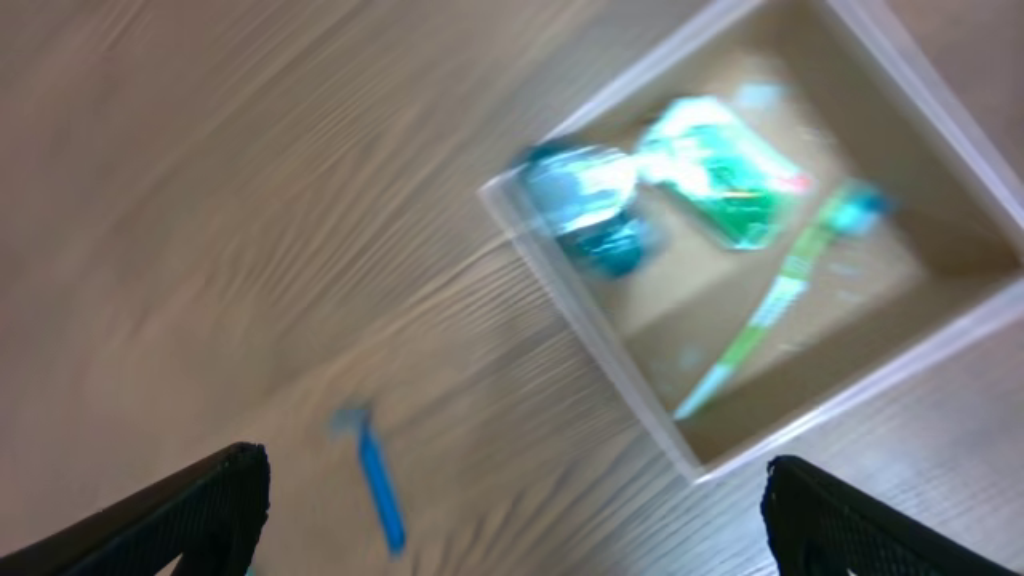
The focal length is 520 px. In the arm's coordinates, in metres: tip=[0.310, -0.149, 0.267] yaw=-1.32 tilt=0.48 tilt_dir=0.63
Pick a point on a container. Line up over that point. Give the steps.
Container: at (816, 66)
Going straight down, the gripper lands at: (586, 333)
Offset right in the image: about 0.130 m
Offset up in the image: about 0.158 m
Image right, in the arm's axes = (cos(yaw), sin(yaw)) = (cos(-1.32), sin(-1.32)) = (0.248, -0.969)
Image up, in the arm's axes = (-sin(yaw), cos(yaw)) = (0.969, 0.248)
Move = offset right * image right + offset up * image up = 0.130 * (0.248, -0.969) + 0.158 * (0.969, 0.248) = (0.185, -0.087) m
Goal = tip + move = (0.310, -0.149) + (0.185, -0.087) = (0.495, -0.236) m
Distance to move = sqrt(0.185^2 + (-0.087)^2) = 0.204 m
Lined up before the move (within 0.02 m)? 0.204 >= 0.02, so no
